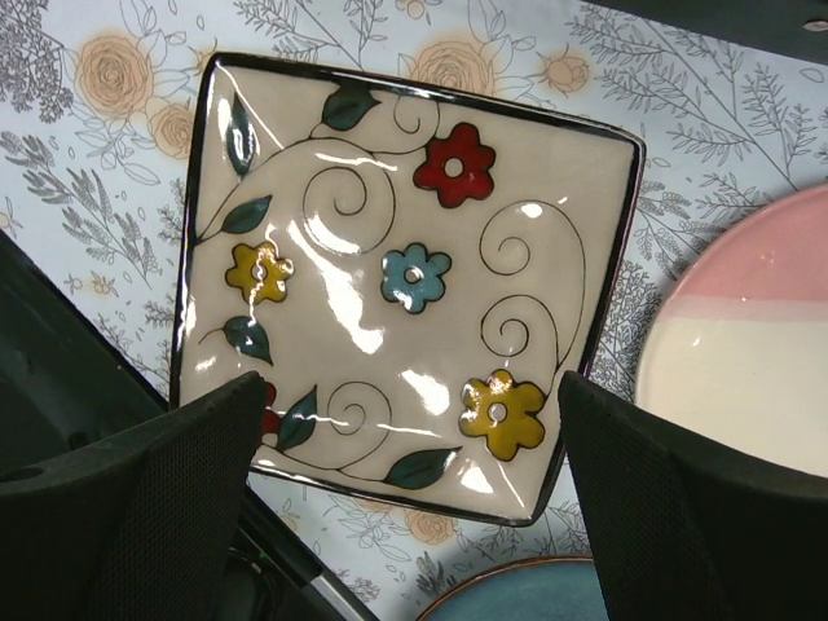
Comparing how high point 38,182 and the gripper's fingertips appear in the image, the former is higher.
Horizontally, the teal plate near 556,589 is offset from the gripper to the right.
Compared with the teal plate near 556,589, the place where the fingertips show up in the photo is higher.
